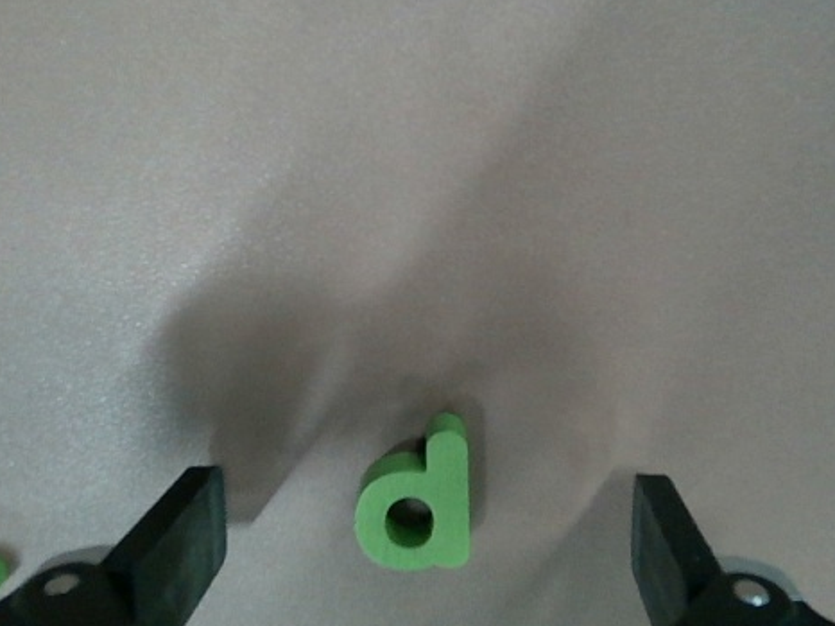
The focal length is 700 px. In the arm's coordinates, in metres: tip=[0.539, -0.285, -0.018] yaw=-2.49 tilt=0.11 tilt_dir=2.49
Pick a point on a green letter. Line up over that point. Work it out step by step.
Green letter: at (405, 486)
Spot straight below the gripper: (429, 507)
Gap right in the picture ~ -0.004 m
Gap up in the picture ~ 0.017 m
Picture right, in the arm's axes = (cos(yaw), sin(yaw)) = (cos(-2.49), sin(-2.49)) = (-0.795, -0.606)
Picture up, in the arm's axes = (-sin(yaw), cos(yaw)) = (0.606, -0.795)
Move = gap right * picture right + gap up * picture up = -0.004 * (-0.795, -0.606) + 0.017 * (0.606, -0.795) = (0.013, -0.011) m
Target = tip + move = (0.539, -0.285) + (0.013, -0.011) = (0.552, -0.296) m
Distance to move = sqrt(0.013**2 + (-0.011)**2) = 0.017 m
Lined up before the move (within 0.02 m)? 0.017 < 0.02, so yes
